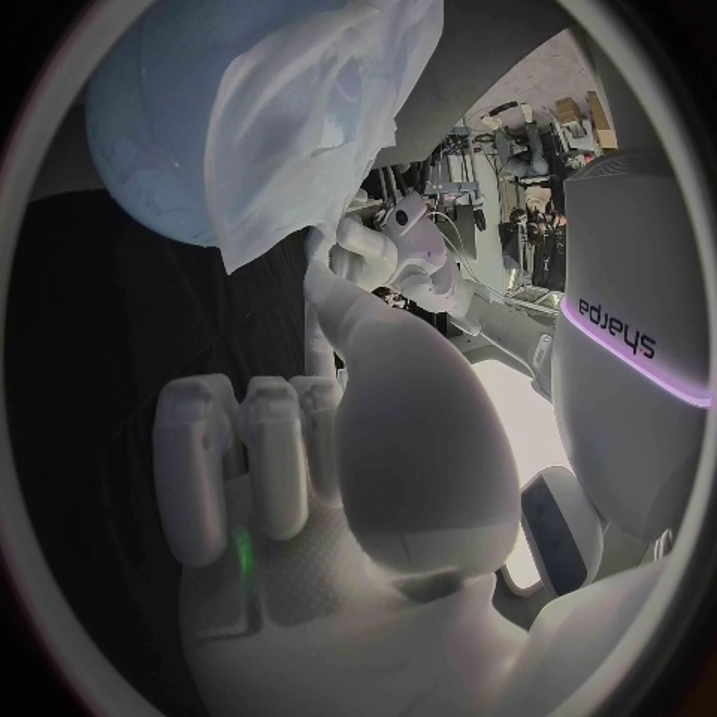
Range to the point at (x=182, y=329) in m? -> 0.548 m.
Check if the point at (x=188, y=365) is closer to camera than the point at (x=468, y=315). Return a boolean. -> False
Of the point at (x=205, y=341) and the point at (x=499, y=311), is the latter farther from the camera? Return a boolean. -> False
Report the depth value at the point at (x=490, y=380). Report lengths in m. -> 2.126 m.
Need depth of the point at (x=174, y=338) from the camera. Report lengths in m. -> 0.501 m.
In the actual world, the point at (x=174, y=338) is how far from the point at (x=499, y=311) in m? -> 0.947 m.
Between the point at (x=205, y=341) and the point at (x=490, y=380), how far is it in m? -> 2.713 m.
